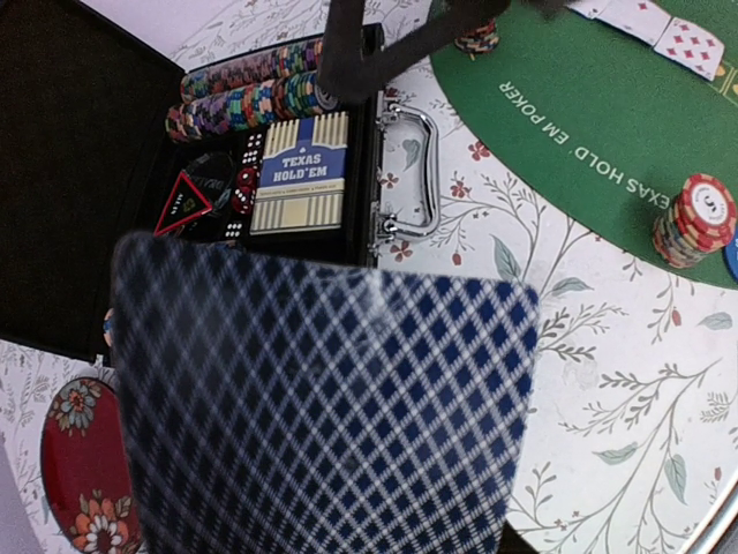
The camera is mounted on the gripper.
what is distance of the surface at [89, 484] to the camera 244 millimeters
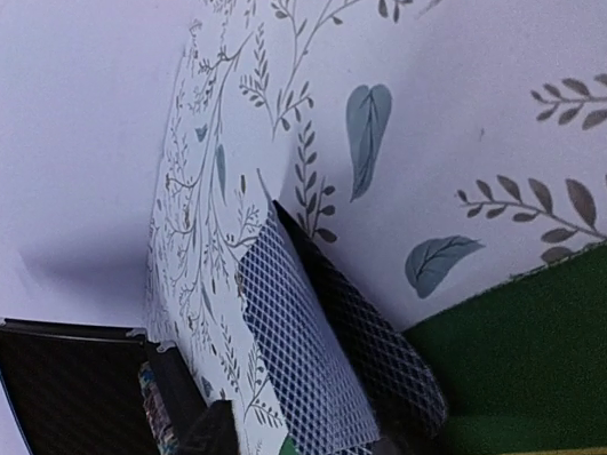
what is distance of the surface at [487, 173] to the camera 69 millimeters
